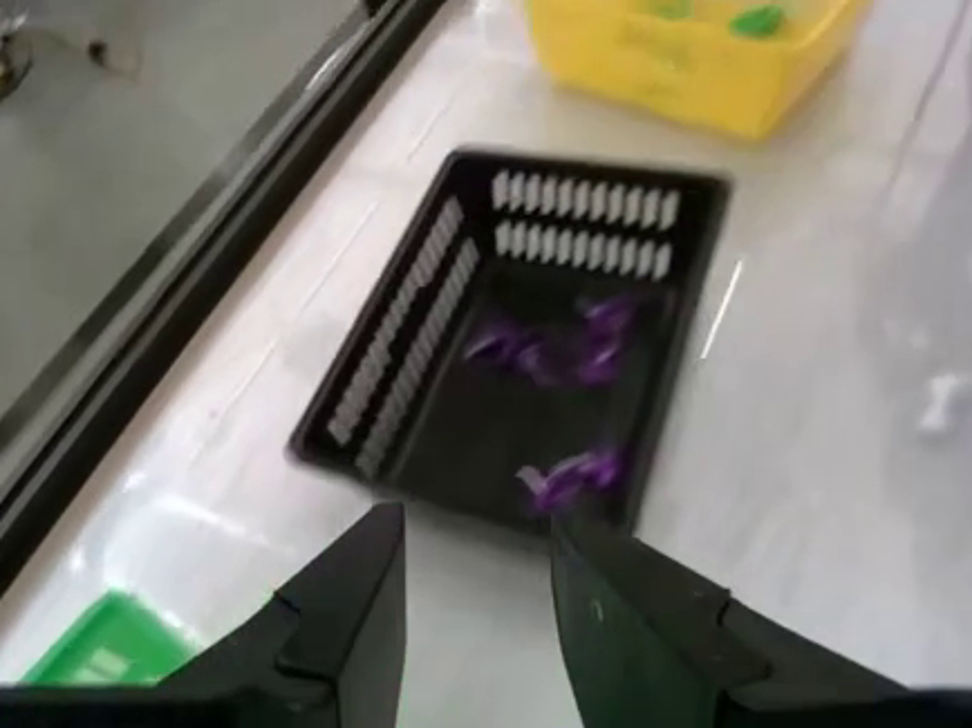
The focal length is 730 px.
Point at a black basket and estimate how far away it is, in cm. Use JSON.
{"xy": [538, 234], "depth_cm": 31.0}
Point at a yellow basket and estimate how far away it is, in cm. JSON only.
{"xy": [717, 79], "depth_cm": 32.4}
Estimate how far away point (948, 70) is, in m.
0.339
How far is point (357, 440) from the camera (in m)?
0.264
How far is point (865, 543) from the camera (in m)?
0.235
